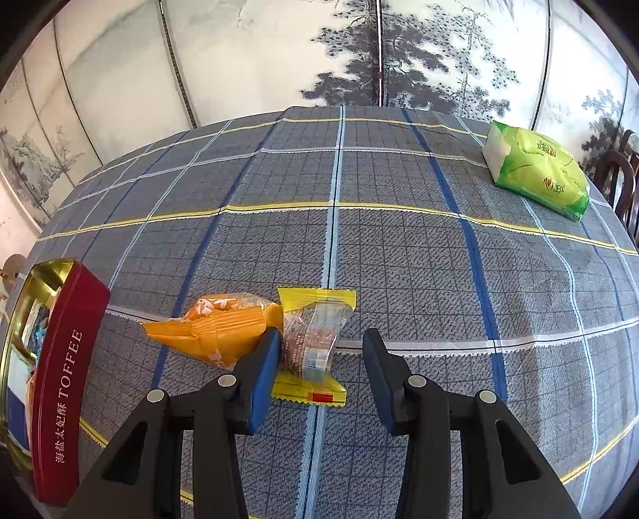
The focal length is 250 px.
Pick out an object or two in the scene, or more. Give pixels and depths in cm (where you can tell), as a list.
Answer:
- dark chair [623, 176]
- green tissue pack [539, 172]
- orange packet [224, 327]: 10.0 cm
- red outer wall [60, 379]

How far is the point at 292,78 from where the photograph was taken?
1.408 ft

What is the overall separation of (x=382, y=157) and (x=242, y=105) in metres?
0.470

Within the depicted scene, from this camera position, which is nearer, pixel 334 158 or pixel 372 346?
pixel 372 346

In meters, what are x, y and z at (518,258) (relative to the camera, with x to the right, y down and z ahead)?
(0.157, -0.009, 0.148)

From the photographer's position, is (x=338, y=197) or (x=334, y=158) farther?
(x=334, y=158)

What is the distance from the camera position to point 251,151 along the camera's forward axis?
0.910ft

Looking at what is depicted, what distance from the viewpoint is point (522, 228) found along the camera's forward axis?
0.167 meters

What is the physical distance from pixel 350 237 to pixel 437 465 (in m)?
0.152

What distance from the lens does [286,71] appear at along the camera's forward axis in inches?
16.33

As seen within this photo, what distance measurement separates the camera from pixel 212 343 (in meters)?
0.100

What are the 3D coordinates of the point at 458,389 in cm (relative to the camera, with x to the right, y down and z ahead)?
(7.5, 6.4, 10.6)

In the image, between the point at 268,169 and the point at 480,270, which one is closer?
the point at 480,270

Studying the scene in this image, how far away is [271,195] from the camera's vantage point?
8.35 inches

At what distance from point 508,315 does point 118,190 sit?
52.1 cm

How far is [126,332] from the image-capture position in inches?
5.60

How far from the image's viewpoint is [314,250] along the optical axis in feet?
0.558

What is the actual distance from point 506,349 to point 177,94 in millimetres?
796
